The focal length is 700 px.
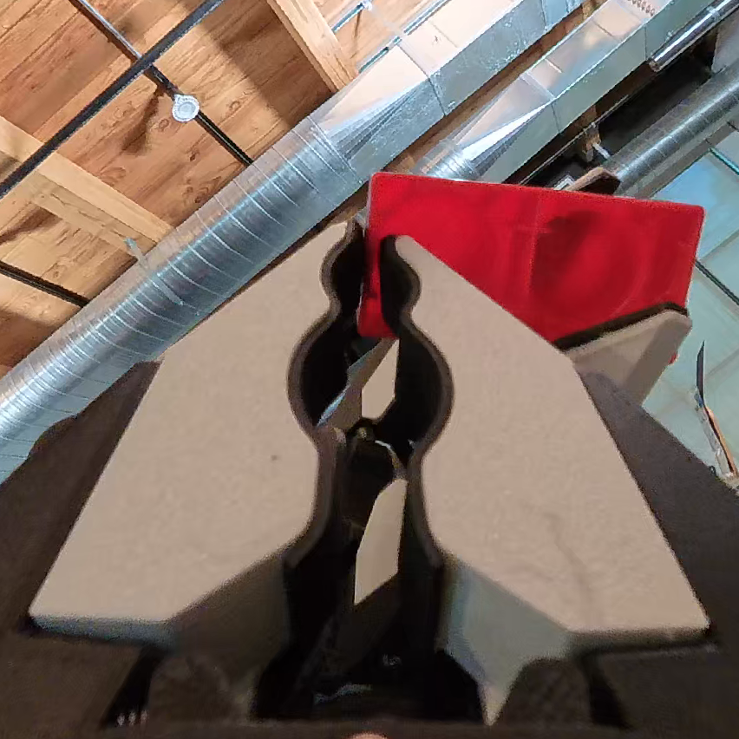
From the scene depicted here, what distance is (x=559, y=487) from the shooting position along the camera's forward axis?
0.079 metres

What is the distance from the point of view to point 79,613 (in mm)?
67

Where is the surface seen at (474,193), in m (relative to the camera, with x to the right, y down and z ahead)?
(0.020, -0.034, 0.130)

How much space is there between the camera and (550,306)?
5.40 inches

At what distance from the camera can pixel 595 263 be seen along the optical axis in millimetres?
135

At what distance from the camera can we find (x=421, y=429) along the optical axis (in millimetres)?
107

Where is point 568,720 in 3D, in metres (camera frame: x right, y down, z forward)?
(0.016, 0.028, 0.059)

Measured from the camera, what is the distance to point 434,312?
10.6 cm

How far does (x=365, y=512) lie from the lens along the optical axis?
20.6 cm

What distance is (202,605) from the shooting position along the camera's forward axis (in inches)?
2.65

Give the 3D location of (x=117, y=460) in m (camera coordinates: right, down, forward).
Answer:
(-0.029, 0.010, 0.082)

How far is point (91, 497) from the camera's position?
0.253 feet
